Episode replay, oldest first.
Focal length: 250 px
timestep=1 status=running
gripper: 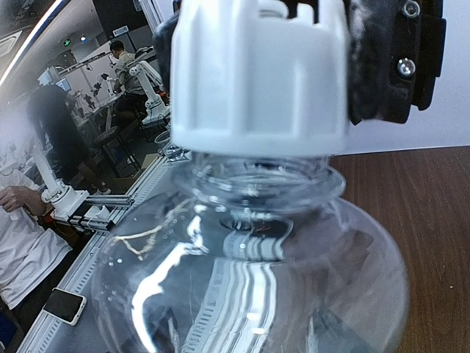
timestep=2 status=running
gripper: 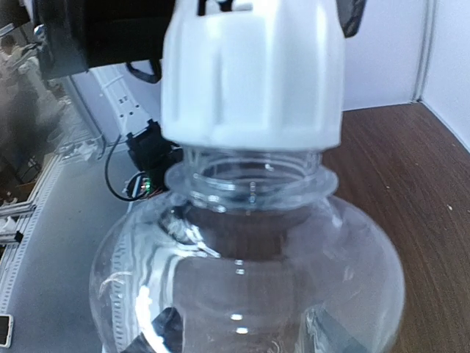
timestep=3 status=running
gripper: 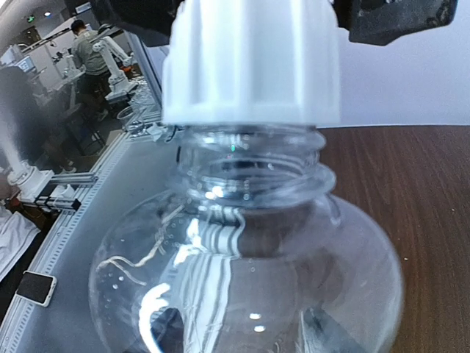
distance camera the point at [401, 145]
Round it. ~19 inches.
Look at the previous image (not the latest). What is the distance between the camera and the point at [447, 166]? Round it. ~17 inches.
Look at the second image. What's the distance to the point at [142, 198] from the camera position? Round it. ~20 inches.
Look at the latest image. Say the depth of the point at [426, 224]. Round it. ~14 inches.
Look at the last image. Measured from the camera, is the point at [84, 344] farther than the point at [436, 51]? Nope.
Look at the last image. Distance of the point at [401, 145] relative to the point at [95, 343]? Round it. ~30 inches.
